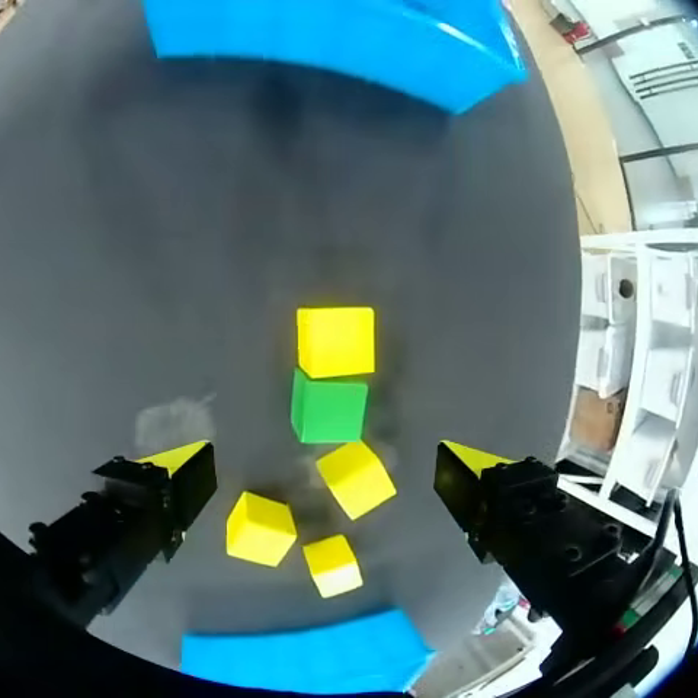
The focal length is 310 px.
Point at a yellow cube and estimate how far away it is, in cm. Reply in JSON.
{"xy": [335, 342], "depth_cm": 12.9}
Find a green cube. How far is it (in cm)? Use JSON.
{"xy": [329, 404], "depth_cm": 13.3}
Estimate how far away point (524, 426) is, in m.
0.21
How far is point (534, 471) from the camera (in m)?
0.07
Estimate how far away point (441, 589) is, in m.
0.22
